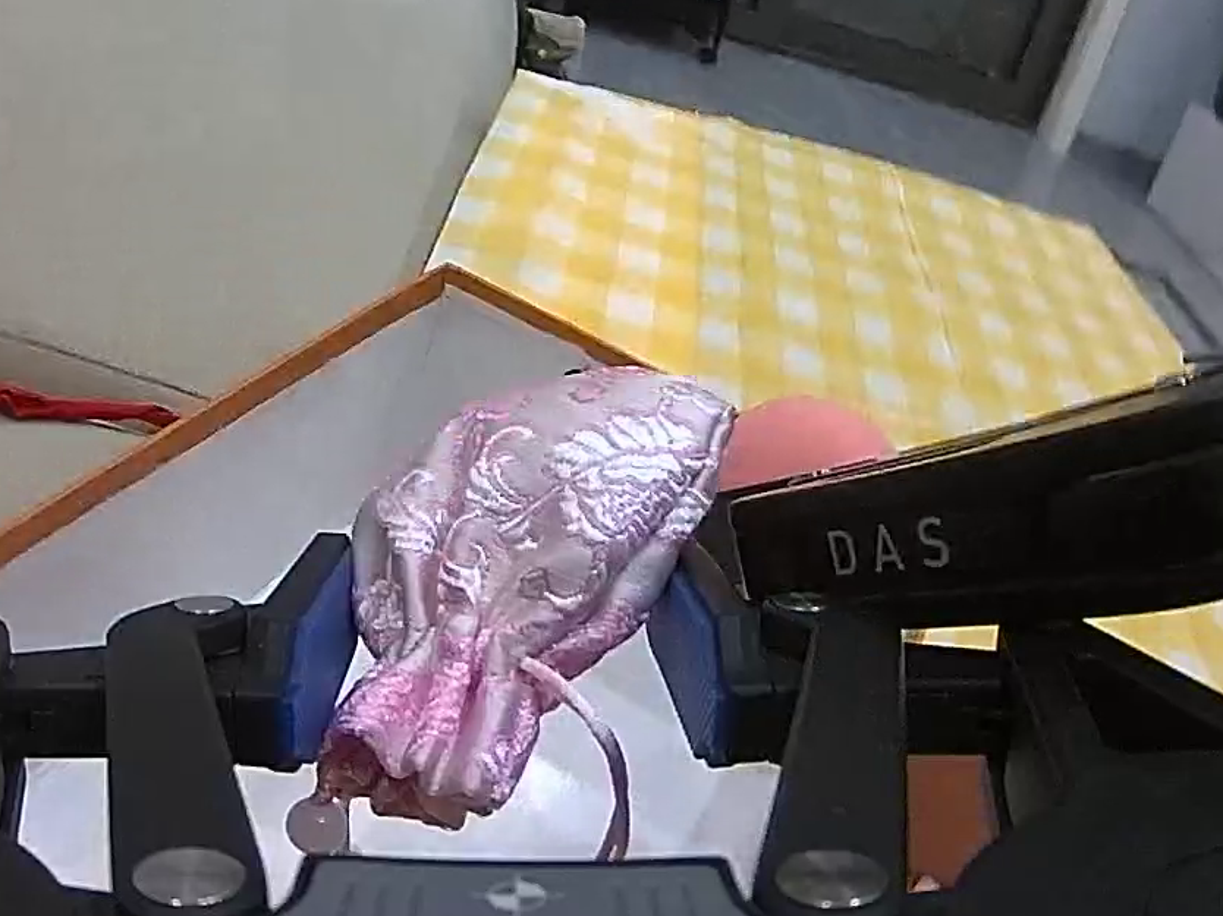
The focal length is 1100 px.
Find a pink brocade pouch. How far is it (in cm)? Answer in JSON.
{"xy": [540, 553], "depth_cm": 12.7}
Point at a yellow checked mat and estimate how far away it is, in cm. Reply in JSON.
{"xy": [804, 260], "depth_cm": 77.1}
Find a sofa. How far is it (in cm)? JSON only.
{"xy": [156, 113], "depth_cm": 71.4}
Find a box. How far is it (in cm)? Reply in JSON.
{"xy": [97, 479], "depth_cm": 28.9}
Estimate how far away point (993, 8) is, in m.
2.722
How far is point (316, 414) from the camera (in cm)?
38.7
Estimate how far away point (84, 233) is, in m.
0.574
